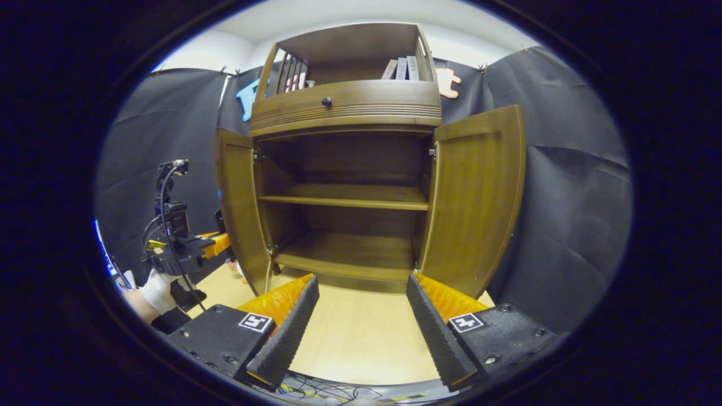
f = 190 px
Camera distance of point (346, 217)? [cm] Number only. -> 89.7
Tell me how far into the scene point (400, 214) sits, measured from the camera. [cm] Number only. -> 84.4
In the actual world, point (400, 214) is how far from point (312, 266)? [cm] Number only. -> 47.9
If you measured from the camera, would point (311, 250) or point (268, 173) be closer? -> point (268, 173)
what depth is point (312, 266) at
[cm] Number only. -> 61.1
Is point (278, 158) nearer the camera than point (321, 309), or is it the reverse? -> point (321, 309)
